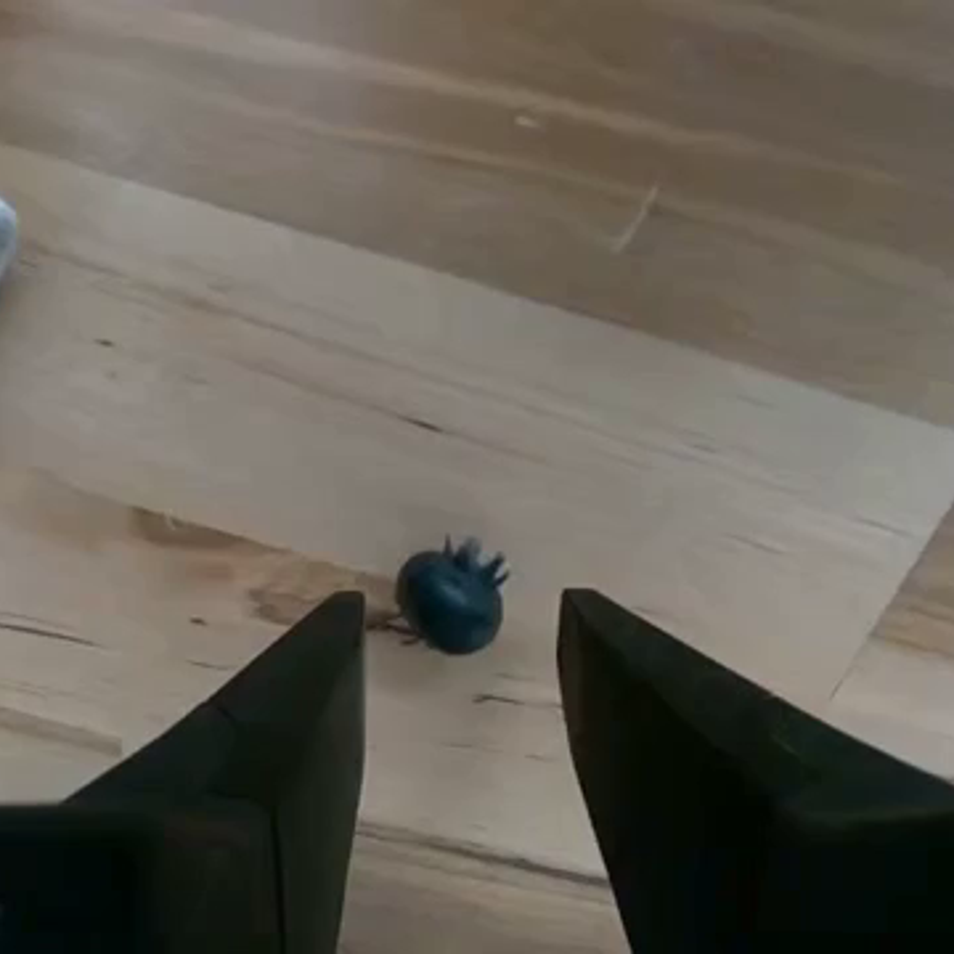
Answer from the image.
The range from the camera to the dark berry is eleven centimetres.
